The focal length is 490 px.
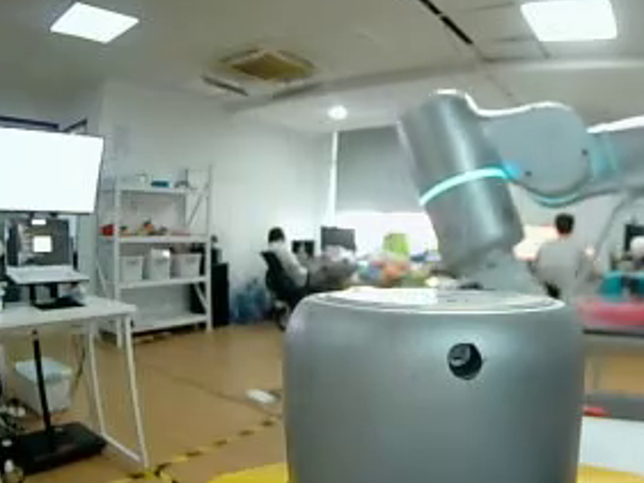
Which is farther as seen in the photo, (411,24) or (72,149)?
(411,24)

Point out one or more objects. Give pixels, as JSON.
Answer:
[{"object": "probe", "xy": [434, 472]}]

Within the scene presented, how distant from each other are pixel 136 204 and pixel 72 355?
178.7 cm

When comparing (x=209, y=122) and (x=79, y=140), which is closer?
(x=79, y=140)

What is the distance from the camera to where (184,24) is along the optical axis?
11.219 feet

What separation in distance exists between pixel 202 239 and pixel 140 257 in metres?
0.757

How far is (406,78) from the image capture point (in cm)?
434.6

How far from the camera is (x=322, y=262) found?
5718mm

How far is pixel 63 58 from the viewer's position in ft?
12.839

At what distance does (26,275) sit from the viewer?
182.2cm

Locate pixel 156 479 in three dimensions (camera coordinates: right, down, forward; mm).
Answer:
(-779, 1009, 1873)

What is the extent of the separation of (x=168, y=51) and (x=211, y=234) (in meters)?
2.135

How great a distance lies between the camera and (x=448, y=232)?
0.496 meters

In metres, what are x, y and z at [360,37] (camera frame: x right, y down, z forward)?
(0.249, -1.634, 3.661)

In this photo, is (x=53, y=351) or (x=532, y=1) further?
(x=53, y=351)

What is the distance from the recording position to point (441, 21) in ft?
10.551

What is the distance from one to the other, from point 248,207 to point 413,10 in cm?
327.5

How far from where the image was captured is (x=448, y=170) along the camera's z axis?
49.2 centimetres
